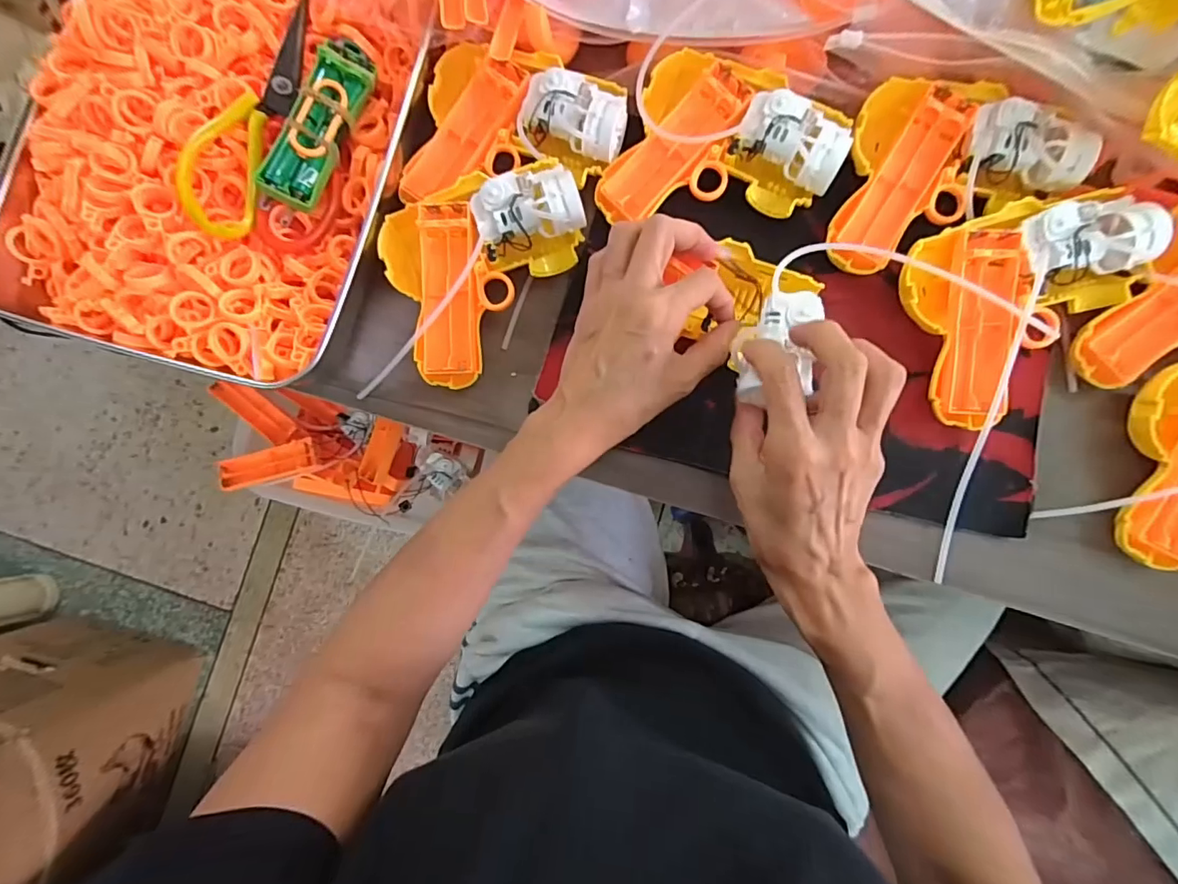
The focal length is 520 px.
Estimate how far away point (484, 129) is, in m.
0.337
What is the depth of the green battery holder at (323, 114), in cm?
32.9
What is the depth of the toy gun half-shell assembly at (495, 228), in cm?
34.2
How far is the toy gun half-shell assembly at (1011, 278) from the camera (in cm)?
31.4
